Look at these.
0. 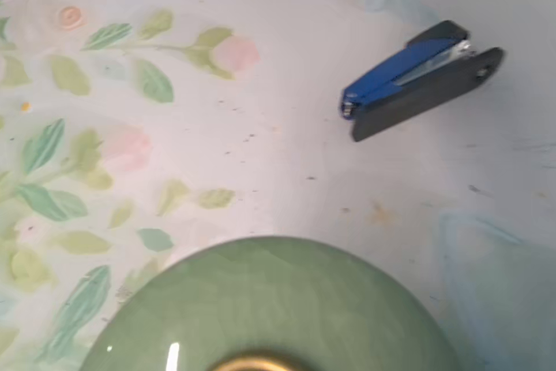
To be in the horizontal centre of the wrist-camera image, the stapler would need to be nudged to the left.
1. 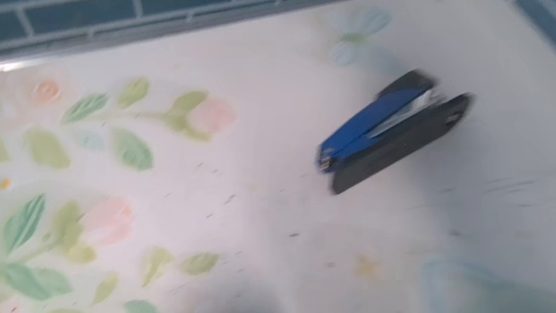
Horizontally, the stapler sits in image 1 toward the right.
